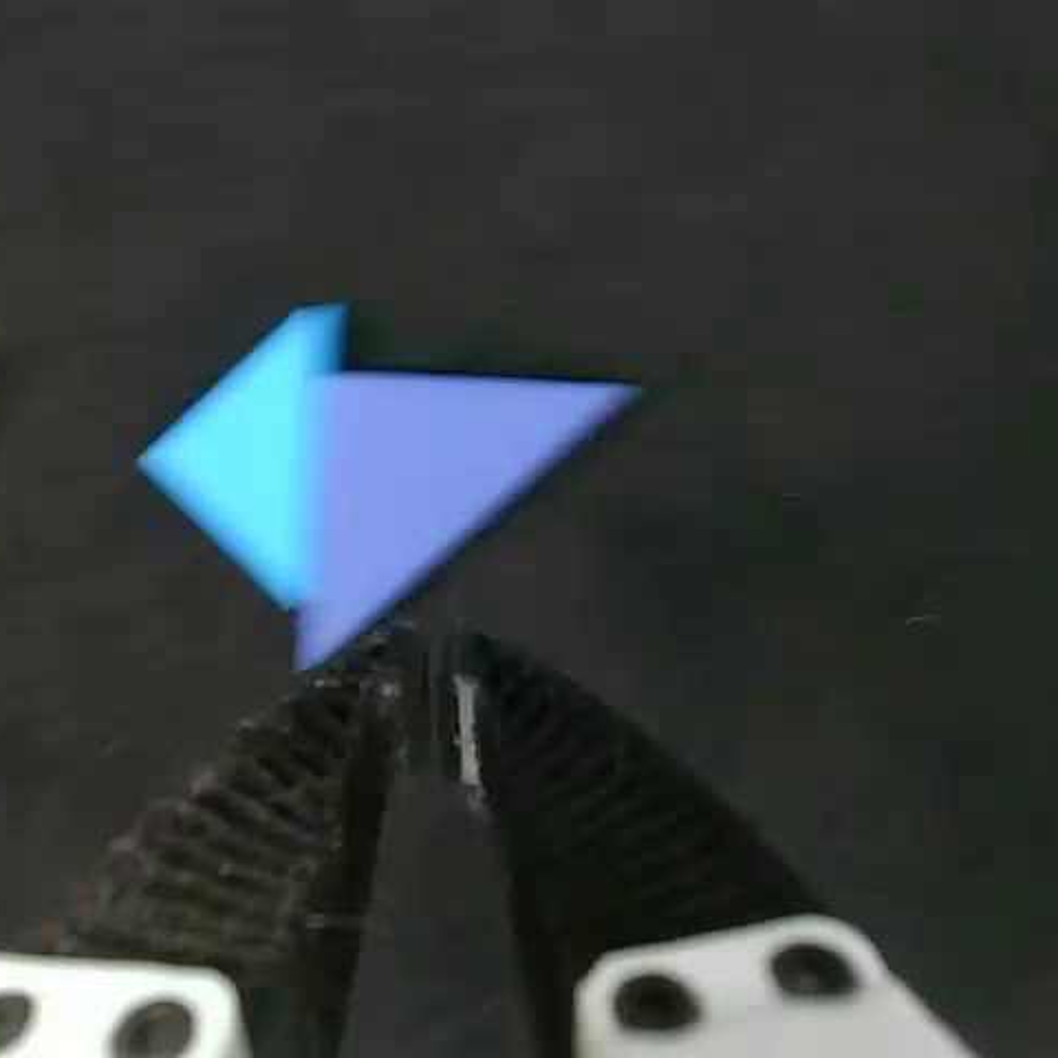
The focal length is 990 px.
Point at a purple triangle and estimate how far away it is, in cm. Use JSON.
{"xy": [424, 452], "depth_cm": 15.7}
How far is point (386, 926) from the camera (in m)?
0.184
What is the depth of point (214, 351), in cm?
15.9
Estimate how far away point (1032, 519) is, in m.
0.179
